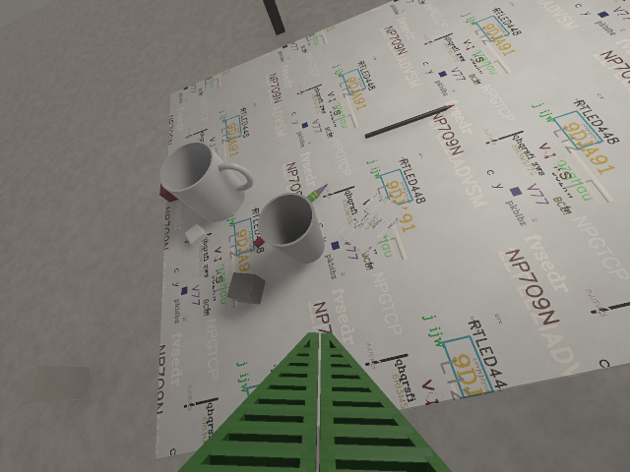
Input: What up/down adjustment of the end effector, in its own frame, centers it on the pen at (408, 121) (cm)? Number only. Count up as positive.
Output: 9.4
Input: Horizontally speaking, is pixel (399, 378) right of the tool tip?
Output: Yes
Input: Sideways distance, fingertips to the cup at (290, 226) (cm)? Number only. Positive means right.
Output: -4.4
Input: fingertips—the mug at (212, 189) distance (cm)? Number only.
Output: 37.4
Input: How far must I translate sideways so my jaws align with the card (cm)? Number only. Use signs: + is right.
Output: 7.1
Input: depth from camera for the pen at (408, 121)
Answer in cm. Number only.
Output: 47.2
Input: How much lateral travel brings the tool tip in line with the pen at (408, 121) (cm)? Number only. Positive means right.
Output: 13.3
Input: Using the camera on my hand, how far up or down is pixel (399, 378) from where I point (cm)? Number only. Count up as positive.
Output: -18.4
